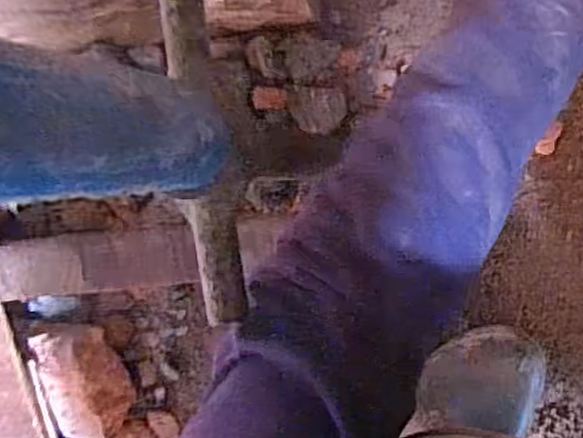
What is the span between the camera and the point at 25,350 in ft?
2.011

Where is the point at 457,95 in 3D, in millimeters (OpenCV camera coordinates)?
(72, -54, 270)

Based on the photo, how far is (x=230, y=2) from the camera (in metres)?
0.551

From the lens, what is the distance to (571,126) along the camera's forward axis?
519mm

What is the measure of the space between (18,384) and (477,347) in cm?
38.8

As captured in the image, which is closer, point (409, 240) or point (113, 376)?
point (409, 240)

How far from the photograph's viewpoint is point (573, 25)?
259 millimetres

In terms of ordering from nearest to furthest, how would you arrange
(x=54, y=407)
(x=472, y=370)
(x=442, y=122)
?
(x=442, y=122)
(x=472, y=370)
(x=54, y=407)

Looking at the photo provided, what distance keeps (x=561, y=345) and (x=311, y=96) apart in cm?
31.3

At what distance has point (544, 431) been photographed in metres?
0.541

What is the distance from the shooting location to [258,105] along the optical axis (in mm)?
560

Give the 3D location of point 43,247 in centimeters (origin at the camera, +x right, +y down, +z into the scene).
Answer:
(-19.0, 2.4, 56.9)

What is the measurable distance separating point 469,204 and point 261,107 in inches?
11.96

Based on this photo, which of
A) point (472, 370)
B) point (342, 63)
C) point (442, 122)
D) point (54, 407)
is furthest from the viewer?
point (54, 407)

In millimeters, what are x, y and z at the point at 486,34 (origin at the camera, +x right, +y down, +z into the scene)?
(82, -78, 260)

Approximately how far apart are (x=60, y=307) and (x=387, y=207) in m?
0.471

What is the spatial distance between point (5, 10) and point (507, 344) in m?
0.498

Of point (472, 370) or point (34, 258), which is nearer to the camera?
point (472, 370)

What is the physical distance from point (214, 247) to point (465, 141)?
0.120 metres

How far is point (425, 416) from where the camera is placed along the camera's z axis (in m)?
0.528

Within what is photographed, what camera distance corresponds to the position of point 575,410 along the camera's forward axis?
0.532m

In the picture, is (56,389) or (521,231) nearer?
(521,231)

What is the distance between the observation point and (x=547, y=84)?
271mm
